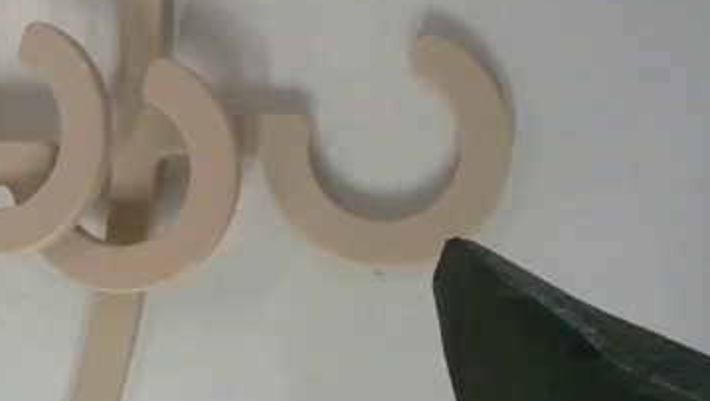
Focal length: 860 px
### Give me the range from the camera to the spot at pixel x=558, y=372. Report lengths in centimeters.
Around 10.5 centimeters.

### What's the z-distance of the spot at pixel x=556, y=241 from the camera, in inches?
Somewhere near 11.1 inches.

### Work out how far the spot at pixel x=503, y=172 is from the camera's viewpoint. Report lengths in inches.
Estimated at 10.9 inches.

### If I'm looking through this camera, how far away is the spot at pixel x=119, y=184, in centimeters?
Around 27.6 centimeters.

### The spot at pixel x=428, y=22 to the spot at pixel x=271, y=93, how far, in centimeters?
~5.6 centimeters

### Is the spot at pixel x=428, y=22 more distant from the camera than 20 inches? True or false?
False.

